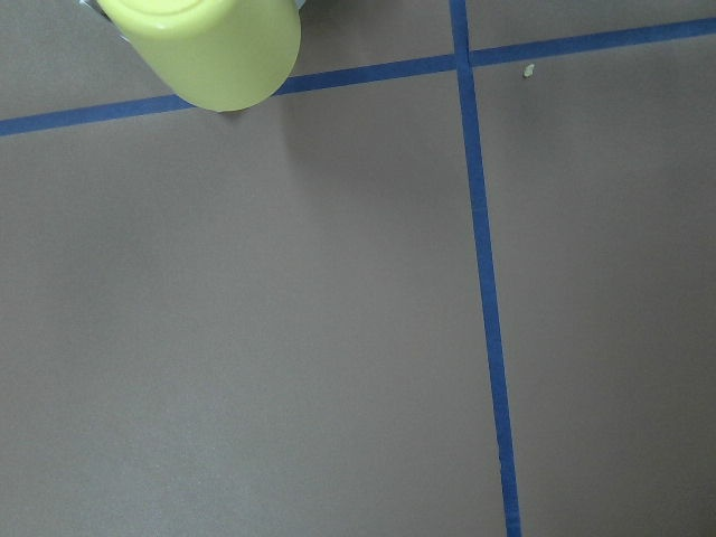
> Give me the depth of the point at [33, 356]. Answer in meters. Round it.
0.36 metres
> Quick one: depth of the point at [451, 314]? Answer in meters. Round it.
0.34 metres
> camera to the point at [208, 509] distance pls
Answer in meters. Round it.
0.36 metres
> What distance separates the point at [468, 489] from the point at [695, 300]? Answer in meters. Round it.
0.19 metres
